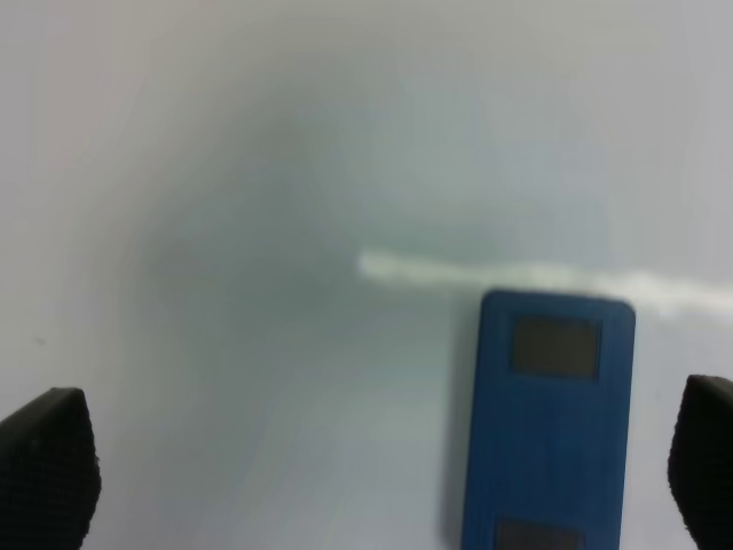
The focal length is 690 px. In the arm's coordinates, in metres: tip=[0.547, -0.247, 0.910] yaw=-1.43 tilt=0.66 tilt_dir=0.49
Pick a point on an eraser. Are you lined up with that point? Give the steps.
Eraser: at (549, 425)
Spot straight below the gripper: (475, 444)
Offset right in the picture ≈ 0.026 m
Offset up in the picture ≈ 0.007 m
Picture right, in the arm's axes = (cos(yaw), sin(yaw)) = (cos(-1.43), sin(-1.43)) = (0.140, -0.990)
Picture up, in the arm's axes = (-sin(yaw), cos(yaw)) = (0.990, 0.140)
Move = offset right · picture right + offset up · picture up = 0.026 · (0.140, -0.990) + 0.007 · (0.990, 0.140) = (0.011, -0.025) m
New position = tip + move = (0.547, -0.247) + (0.011, -0.025) = (0.558, -0.272) m
Distance to move = √(0.011² + (-0.025)²) = 0.027 m
Lined up (within 0.02 m)? 0.027 ≥ 0.02, so no
